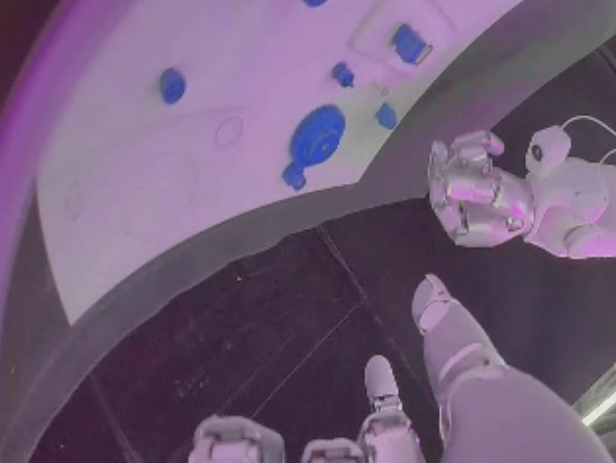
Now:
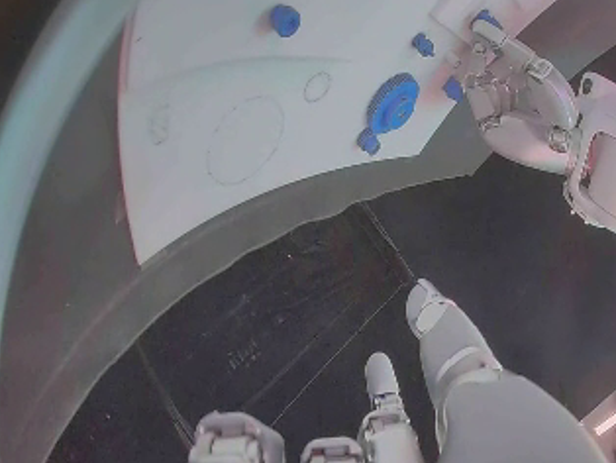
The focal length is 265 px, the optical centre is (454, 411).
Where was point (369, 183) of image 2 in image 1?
[304, 213]
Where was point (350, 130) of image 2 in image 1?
[273, 166]
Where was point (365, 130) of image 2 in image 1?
[290, 165]
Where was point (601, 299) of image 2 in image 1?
[555, 315]
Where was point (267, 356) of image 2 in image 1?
[216, 382]
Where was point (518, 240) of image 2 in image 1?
[472, 259]
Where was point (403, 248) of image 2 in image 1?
[355, 268]
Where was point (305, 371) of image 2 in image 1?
[254, 398]
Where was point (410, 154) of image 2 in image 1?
[348, 181]
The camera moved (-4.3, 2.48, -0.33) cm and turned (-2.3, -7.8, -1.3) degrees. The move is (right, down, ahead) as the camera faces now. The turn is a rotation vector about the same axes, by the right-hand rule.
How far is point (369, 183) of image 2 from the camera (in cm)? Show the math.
In image 1: (304, 213)
Lens distortion: too large to triangulate
Depth by eye ~ 32.8 cm
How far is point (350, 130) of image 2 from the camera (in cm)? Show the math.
In image 1: (273, 166)
Lens distortion: too large to triangulate
Depth by eye ~ 19.7 cm
